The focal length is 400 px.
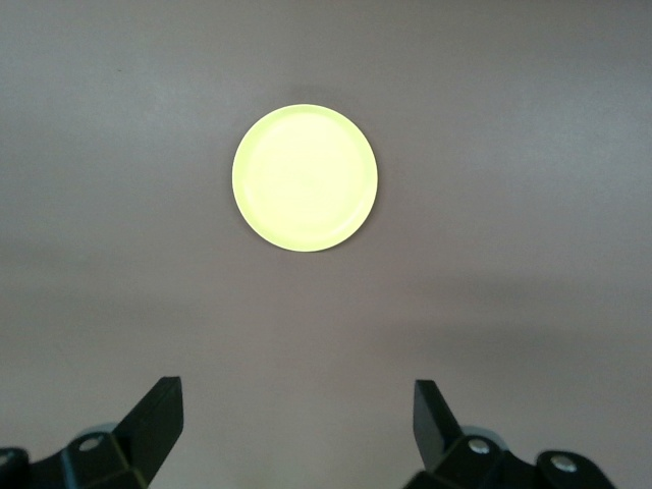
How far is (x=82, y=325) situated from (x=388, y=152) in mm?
496

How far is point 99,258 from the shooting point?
0.546 m

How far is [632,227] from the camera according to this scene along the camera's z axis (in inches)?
20.37

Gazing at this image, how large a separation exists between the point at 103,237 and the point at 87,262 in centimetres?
4.4

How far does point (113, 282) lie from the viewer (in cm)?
55.2

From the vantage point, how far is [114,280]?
21.70 inches

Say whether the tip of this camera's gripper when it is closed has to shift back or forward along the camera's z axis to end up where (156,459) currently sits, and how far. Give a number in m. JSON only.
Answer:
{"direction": "back", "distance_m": 0.036}

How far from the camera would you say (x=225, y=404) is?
578mm

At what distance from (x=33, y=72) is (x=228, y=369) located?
1.552 feet

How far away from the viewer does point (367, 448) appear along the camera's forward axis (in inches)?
22.93

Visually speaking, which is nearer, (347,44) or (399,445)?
(347,44)

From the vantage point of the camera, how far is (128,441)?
112 mm

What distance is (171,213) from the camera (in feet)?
1.750

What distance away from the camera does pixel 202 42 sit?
0.496m

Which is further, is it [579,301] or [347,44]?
[579,301]

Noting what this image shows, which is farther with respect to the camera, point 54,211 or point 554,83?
point 54,211

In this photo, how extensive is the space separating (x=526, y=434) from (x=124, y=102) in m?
0.725

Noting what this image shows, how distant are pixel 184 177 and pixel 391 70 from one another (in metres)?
0.302

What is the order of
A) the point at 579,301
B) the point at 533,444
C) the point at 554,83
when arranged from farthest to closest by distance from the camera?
the point at 533,444 > the point at 579,301 > the point at 554,83

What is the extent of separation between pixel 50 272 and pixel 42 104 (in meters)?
0.228

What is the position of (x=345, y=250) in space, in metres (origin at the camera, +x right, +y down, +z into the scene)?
(0.023, 0.005, 0.535)

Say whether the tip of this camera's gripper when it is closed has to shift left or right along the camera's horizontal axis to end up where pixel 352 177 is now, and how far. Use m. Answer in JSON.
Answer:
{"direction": "right", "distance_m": 0.042}

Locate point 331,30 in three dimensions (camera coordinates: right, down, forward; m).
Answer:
(0.004, -0.270, 0.489)

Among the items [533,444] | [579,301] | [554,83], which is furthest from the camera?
[533,444]

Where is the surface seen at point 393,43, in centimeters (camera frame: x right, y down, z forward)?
(8.1, -25.3, 48.9)

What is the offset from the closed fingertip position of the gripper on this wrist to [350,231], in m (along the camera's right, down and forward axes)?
(0.040, -0.079, 0.356)

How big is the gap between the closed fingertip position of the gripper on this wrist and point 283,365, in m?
0.419
